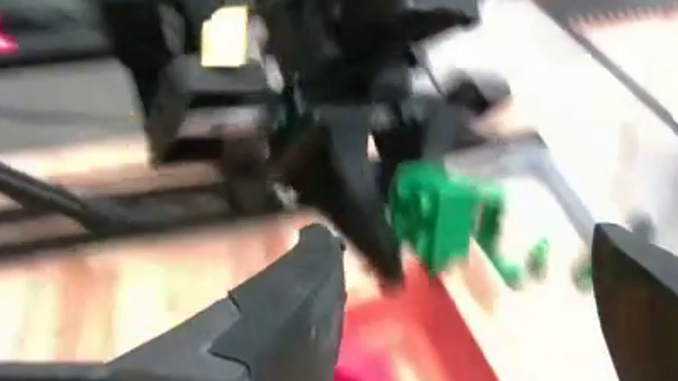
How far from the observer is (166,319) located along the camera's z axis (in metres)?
0.570

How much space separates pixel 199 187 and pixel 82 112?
275 mm

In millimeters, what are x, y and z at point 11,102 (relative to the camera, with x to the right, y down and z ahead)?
(-462, -127, 833)

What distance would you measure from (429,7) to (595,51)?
2.863 meters

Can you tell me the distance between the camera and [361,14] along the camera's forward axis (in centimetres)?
23.1

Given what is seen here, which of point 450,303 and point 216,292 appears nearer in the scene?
point 450,303

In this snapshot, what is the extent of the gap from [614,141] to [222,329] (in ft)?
7.686

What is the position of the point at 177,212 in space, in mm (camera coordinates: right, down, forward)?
(-179, 24, 648)

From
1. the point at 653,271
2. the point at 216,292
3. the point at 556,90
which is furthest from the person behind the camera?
the point at 556,90

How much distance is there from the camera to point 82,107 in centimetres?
85.0

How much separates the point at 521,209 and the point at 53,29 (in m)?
0.747

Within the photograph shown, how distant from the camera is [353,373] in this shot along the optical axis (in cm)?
44.9

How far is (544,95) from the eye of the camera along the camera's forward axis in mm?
2365

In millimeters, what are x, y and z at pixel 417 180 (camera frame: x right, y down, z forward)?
(34, -4, 231)

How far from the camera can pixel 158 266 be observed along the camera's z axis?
61.8cm

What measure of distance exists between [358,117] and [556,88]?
2426 millimetres

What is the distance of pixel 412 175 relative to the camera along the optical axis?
9.30 inches

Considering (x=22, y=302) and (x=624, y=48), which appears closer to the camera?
(x=22, y=302)

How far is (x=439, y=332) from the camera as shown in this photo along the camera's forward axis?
0.509 meters

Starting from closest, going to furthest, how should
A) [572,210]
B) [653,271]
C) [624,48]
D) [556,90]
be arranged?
[653,271] → [572,210] → [556,90] → [624,48]

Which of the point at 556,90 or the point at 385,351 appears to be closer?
the point at 385,351

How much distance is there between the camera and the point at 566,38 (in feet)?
9.040

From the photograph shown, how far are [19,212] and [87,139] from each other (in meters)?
0.158
